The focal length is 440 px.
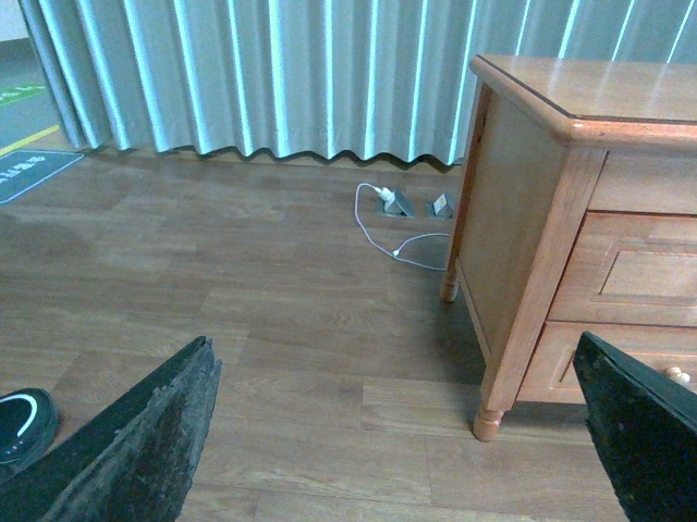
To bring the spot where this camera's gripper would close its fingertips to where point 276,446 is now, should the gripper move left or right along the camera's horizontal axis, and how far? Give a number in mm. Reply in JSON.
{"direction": "left", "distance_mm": 124}

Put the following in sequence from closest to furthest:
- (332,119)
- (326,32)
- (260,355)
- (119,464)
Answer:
(119,464)
(260,355)
(326,32)
(332,119)

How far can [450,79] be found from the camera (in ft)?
4.916

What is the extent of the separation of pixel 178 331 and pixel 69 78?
120.0 centimetres

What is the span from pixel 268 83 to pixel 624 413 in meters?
1.633

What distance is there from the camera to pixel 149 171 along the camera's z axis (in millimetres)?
1579

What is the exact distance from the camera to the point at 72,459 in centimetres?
6.3

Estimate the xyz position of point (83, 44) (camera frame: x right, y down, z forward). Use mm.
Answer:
(-920, -778, 1495)

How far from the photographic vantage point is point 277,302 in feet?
3.236

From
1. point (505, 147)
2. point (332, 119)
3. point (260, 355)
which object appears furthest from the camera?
point (332, 119)

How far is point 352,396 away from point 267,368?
0.173m

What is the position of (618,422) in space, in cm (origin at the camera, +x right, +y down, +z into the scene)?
(5.2, 3.0, 8.4)

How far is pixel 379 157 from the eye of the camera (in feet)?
5.713

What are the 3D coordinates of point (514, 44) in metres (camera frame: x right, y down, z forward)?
(0.542, -0.729, 1.403)

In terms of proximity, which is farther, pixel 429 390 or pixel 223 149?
pixel 223 149

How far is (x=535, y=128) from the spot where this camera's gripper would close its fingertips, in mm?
466

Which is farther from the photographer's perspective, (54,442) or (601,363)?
(54,442)

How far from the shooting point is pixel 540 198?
463 millimetres

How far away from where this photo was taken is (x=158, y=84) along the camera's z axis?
157.0 cm

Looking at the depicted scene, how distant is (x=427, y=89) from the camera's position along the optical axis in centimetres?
153.2

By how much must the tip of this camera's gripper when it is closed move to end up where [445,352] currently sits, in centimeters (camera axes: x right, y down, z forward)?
(18.6, 15.3, 77.1)

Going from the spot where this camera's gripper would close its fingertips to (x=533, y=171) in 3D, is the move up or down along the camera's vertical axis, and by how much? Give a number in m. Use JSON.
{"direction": "up", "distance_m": 0.128}

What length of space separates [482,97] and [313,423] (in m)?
0.606

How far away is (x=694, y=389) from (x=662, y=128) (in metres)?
0.395

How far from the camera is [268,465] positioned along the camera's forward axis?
660 mm

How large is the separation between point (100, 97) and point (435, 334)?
151.9 centimetres

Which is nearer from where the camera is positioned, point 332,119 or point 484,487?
point 484,487
